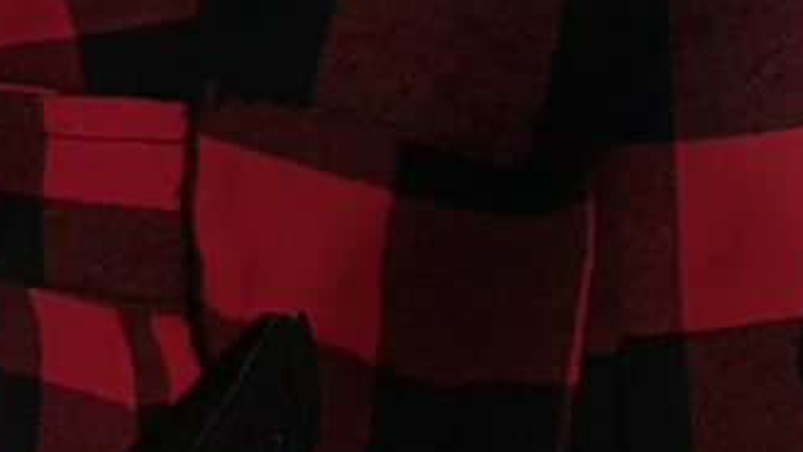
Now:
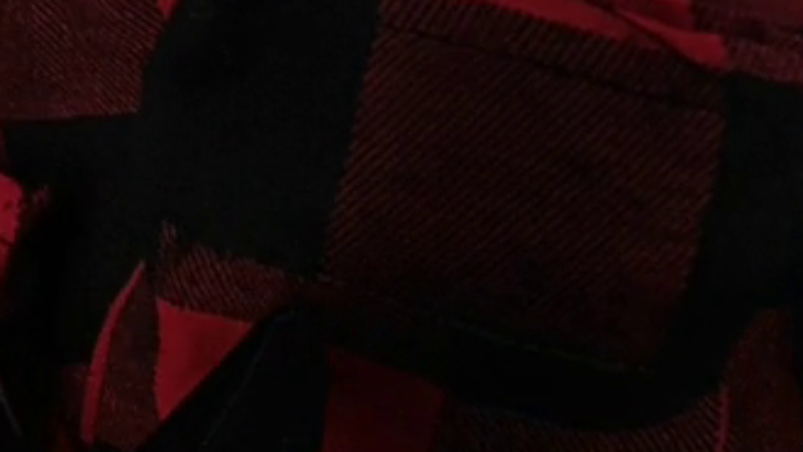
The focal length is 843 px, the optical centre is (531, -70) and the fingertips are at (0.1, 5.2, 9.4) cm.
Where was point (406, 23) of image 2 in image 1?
out of view
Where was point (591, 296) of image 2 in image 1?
[484, 108]
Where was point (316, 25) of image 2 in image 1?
out of view
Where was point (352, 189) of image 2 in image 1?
[332, 46]
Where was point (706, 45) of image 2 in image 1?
out of view
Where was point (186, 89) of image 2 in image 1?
out of view
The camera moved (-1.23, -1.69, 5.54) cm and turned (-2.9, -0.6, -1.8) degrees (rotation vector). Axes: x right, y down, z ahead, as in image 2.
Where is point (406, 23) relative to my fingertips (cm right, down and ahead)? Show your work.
Same point in image 1: out of view, so can't triangulate
Depth by eye ≈ 9.0 cm
Right of the camera = (x − centre x) × depth ÷ focal length = (406 − 531) × 9.0 ÷ 843 = -1.3 cm
Down from the camera = (y − centre y) × depth ÷ focal length = (23 − (-70)) × 9.0 ÷ 843 = 1.0 cm
From the fingertips = (right, down, depth) − fingertips = (-1.3, 1.0, 9.0) − (0.1, 5.2, 9.4) = (-1.4, -4.2, -0.4) cm
Between the fingers? no
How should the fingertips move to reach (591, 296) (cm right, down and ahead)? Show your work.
Same point in image 1: (484, 108)
Lens distortion: too large to triangulate
Depth by eye ≈ 8.7 cm
Right of the camera ≈ 0.7 cm
Down from the camera ≈ 4.0 cm
From the fingertips = (right, down, depth) − fingertips = (0.7, 4.0, 8.7) − (0.1, 5.2, 9.4) = (0.6, -1.2, -0.7) cm
Between the fingers? maybe
